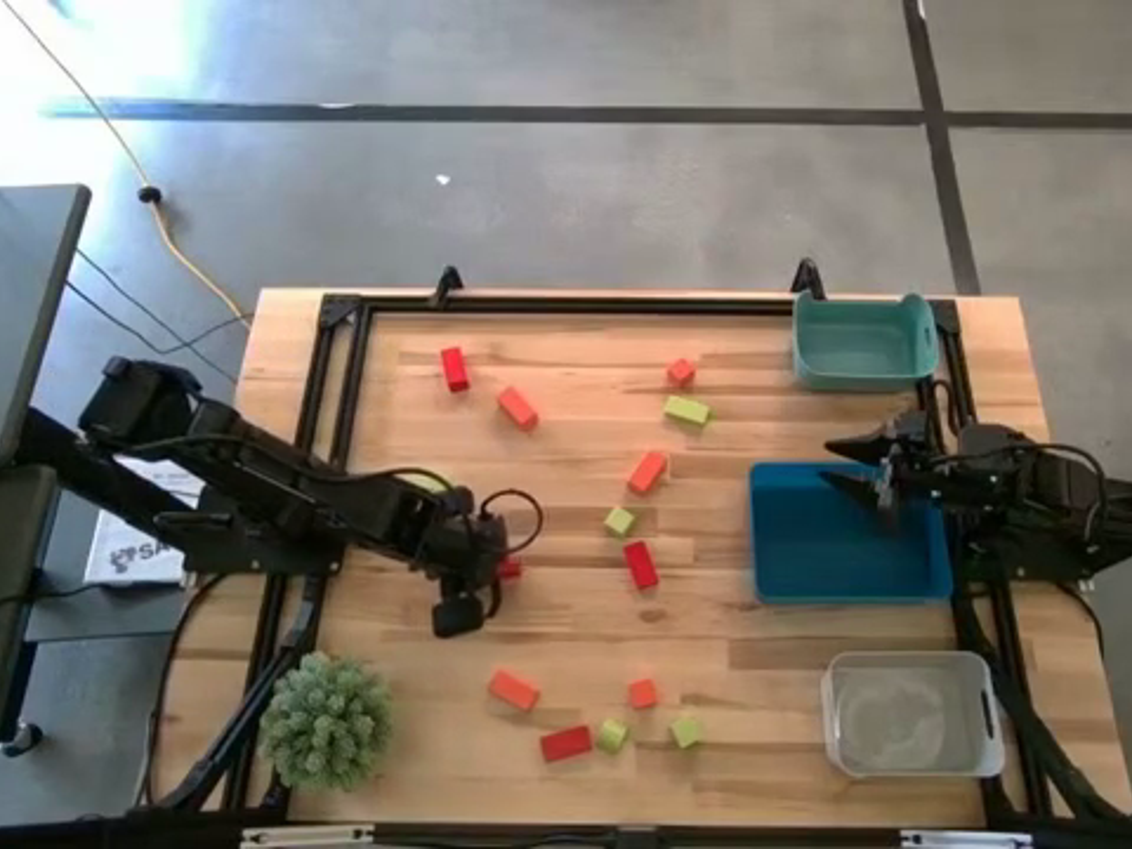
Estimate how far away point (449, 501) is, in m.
0.968
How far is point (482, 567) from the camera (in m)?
0.820
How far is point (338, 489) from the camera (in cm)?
75.5
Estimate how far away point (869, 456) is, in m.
0.947
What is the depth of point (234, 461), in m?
0.691
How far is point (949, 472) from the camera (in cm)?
86.2
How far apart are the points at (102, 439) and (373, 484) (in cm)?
23.9
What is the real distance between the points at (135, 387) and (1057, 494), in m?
0.939
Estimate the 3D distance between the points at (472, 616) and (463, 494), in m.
0.161
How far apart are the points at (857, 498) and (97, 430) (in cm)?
79.4
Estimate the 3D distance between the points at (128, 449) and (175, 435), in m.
0.063
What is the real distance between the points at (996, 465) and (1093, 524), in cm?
23.0
